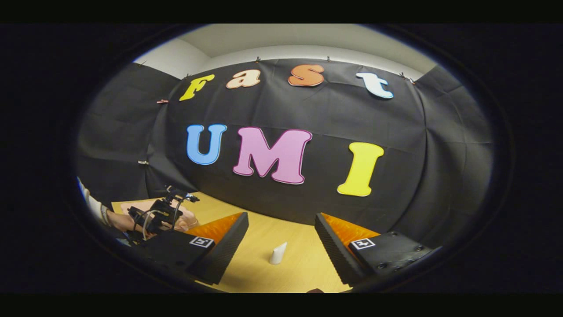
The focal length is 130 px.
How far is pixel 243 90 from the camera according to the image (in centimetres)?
64.1

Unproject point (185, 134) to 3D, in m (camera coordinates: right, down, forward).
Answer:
(-0.748, -0.300, 0.781)

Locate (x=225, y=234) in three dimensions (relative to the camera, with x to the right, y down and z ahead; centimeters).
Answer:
(-4.6, 6.1, 8.9)

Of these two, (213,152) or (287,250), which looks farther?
(213,152)

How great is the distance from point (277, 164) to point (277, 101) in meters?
0.374

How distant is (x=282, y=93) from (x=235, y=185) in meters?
0.633

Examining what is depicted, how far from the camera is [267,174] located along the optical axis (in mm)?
673

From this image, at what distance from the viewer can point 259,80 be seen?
1.986ft

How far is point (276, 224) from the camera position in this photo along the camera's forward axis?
671 millimetres

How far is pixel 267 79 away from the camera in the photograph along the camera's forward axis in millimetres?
592

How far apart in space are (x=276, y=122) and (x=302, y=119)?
13.1 cm

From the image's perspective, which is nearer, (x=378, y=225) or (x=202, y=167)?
(x=378, y=225)

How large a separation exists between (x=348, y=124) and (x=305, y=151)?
0.259m

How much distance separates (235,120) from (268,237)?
71.9cm

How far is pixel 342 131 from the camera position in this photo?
53.9 centimetres

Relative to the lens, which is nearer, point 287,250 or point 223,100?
point 287,250

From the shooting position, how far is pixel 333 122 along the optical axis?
21.44 inches

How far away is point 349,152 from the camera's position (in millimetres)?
543

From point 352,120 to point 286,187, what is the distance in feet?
1.622

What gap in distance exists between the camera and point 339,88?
504 mm

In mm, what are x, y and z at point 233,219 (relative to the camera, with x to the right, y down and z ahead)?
(-51, 60, 125)
